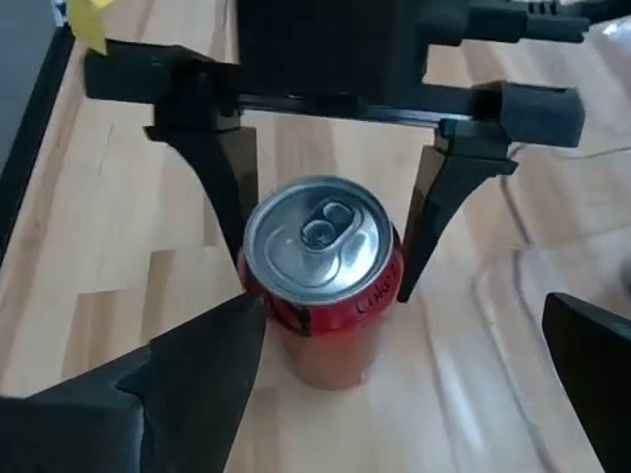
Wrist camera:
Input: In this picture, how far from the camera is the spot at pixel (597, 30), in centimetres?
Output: 40.5 cm
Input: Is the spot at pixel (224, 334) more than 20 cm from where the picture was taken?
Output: No
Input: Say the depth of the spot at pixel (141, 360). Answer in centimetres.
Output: 7.2 cm
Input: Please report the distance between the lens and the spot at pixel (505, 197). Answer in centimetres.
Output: 30.9 cm
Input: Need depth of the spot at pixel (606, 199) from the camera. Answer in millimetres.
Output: 302 mm
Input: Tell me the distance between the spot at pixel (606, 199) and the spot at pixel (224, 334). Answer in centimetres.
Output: 32.6 cm
